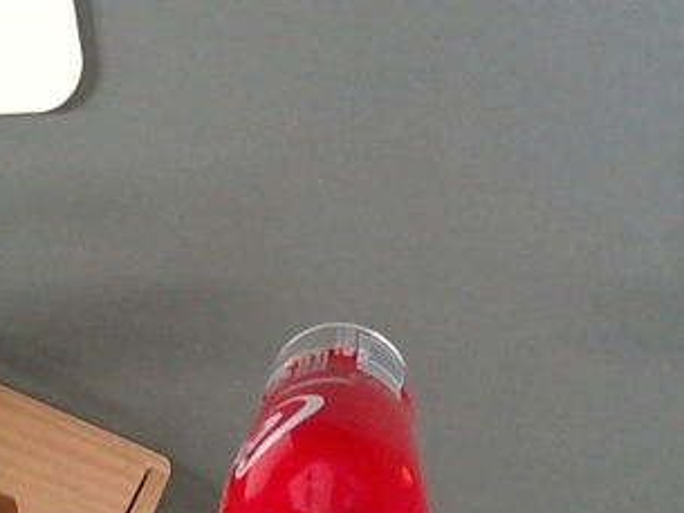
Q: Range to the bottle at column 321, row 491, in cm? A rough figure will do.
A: 18 cm
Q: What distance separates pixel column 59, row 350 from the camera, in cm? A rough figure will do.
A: 62 cm
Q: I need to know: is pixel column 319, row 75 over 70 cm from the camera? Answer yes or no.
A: no
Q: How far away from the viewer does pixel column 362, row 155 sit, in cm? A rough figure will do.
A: 57 cm
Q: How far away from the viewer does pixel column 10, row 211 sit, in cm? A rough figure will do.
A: 59 cm
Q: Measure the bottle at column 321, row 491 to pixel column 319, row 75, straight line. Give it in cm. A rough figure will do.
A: 41 cm
